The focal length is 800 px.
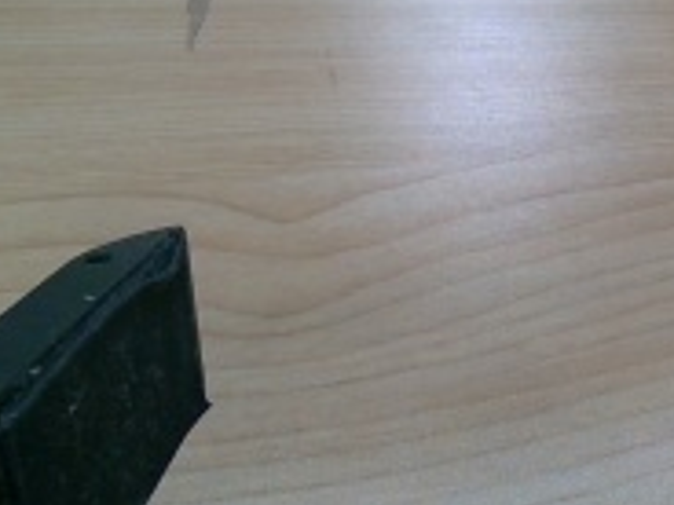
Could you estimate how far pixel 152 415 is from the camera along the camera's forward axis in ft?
0.293

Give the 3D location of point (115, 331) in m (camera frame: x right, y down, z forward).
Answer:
(-0.021, 0.008, 0.081)

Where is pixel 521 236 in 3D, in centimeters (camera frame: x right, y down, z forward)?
(4.0, -0.3, 16.6)

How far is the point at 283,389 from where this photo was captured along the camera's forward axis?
0.473ft

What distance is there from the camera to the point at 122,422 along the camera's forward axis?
0.083 metres

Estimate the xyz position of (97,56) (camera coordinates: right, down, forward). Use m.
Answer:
(-0.060, -0.050, 0.216)

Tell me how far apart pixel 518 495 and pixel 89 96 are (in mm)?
140

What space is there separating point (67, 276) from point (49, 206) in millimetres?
97

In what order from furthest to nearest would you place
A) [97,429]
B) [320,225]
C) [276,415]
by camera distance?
[320,225]
[276,415]
[97,429]

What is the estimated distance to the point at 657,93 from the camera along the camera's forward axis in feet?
0.650

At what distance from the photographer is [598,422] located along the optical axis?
135 millimetres

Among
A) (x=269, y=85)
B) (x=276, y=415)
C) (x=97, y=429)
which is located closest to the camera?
(x=97, y=429)

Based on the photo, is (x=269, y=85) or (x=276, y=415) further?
(x=269, y=85)

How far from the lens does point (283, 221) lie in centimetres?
17.2

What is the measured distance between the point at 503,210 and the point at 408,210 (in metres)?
0.021

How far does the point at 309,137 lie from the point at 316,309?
5.1 centimetres

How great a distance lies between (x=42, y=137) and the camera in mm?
194

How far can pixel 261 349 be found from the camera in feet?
0.493

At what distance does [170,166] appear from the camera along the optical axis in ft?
0.609

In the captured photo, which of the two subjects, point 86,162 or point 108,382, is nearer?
point 108,382

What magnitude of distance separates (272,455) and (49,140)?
0.098 m

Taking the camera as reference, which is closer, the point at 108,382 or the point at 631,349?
the point at 108,382

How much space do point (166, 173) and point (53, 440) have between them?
0.386ft
